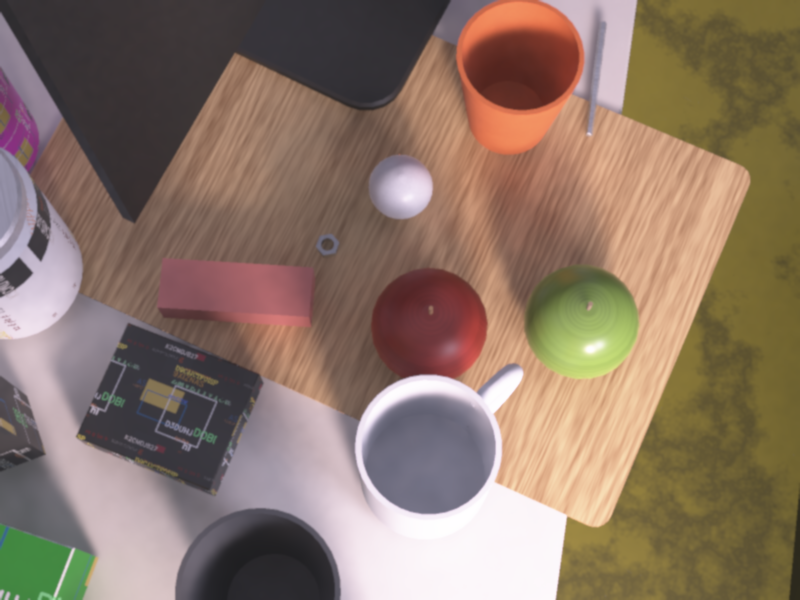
Query: What distance separates point 258,587 from the camera? Use mm. Tell me briefly.
Result: Approximately 824 millimetres.
Query: What is the direct line distance between the nut at 326,239 and the cup at 517,71? Use mm. Tell me briefly.
Result: About 163 millimetres.
Query: Point 734,360 to the ball at 400,186, how far? Use mm. Answer in a sentence.
Result: My estimate is 925 millimetres.
Query: camera to the box at 171,409 distance pls
Use mm. Tell me briefly.
Result: Somewhere near 825 millimetres.
